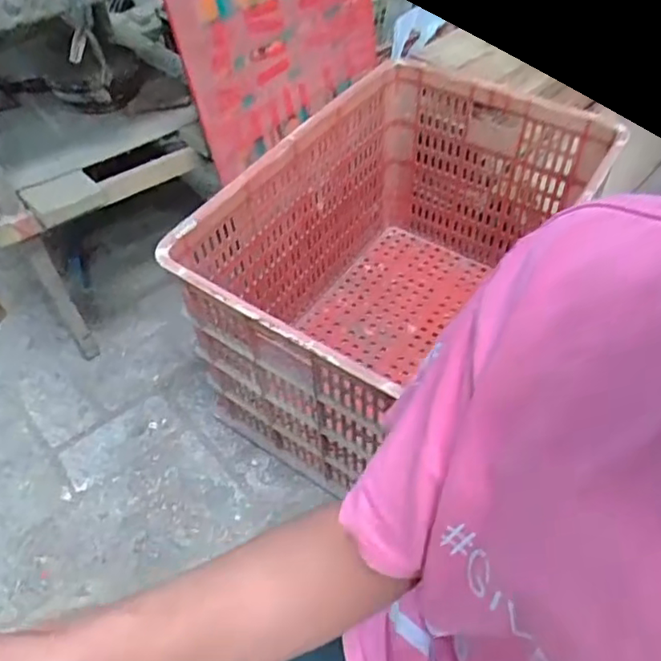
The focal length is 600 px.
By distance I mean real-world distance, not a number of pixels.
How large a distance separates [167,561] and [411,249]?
792 mm

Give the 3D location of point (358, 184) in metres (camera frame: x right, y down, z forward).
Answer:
(0.054, -0.282, 1.169)

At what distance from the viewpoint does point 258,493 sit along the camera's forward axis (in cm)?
97.3

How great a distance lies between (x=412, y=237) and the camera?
1331 millimetres

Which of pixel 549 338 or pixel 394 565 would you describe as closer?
pixel 549 338

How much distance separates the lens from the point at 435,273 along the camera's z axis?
1.271 metres

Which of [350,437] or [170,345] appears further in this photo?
[170,345]

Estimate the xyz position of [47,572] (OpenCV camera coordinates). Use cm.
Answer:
(-42.1, 36.0, 90.1)

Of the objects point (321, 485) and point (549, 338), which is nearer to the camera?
point (549, 338)

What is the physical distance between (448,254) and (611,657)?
3.620 ft

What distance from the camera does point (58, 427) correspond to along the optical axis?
3.480 feet

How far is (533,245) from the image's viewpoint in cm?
27.8

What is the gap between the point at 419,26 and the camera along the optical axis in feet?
3.778

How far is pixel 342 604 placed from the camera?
0.394 metres

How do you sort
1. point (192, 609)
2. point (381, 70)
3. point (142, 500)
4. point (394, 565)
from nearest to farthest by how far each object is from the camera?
point (192, 609) → point (394, 565) → point (142, 500) → point (381, 70)

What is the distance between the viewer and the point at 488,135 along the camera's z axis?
108.7 centimetres

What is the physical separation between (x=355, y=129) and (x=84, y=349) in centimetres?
64.7

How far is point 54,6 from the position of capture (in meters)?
0.820

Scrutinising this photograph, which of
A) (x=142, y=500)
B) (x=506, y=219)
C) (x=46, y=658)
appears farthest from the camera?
(x=506, y=219)

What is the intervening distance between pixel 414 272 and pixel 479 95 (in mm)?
378

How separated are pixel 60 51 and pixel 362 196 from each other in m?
0.576

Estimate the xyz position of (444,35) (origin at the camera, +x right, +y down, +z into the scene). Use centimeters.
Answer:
(23.1, -59.6, 122.2)

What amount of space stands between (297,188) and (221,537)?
0.563m
